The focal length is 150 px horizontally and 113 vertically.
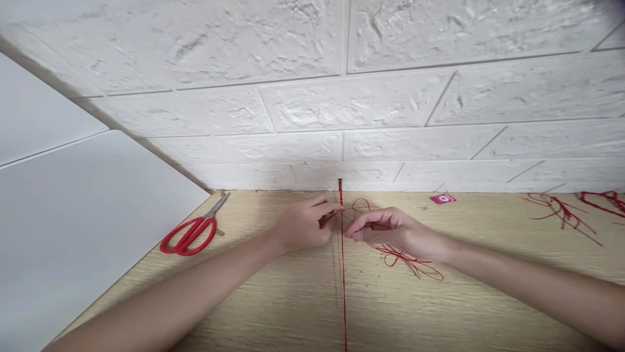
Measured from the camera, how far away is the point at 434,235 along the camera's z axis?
0.198 metres

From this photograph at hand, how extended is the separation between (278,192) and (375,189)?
225 mm

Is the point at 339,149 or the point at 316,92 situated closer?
the point at 316,92

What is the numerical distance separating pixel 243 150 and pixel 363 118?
198 millimetres

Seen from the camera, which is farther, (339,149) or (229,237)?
(229,237)

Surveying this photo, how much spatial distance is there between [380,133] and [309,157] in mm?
119

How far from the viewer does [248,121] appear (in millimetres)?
208

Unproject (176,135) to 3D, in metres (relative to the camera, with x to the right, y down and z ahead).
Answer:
(-0.220, -0.085, 0.243)

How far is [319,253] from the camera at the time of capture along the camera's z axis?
0.253m

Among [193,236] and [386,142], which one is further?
[193,236]

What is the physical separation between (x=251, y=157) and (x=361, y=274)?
0.986 feet

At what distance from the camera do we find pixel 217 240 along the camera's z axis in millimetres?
289

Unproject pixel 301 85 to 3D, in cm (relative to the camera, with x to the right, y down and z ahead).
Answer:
(-1.6, -13.0, 16.6)

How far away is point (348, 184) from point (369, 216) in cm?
11.5

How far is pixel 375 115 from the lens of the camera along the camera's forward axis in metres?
0.191

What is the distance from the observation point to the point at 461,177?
28.5 centimetres

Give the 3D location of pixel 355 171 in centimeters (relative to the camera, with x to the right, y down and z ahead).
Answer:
(7.4, -1.2, 28.9)

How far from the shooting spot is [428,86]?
0.159m

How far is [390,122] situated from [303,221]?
0.214 meters

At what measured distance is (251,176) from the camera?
33.4 cm

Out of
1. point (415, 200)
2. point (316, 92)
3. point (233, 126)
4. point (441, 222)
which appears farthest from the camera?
point (415, 200)

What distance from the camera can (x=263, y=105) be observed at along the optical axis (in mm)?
188

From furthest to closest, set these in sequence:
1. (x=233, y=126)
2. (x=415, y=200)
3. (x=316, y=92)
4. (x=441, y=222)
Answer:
(x=415, y=200) > (x=441, y=222) > (x=233, y=126) > (x=316, y=92)
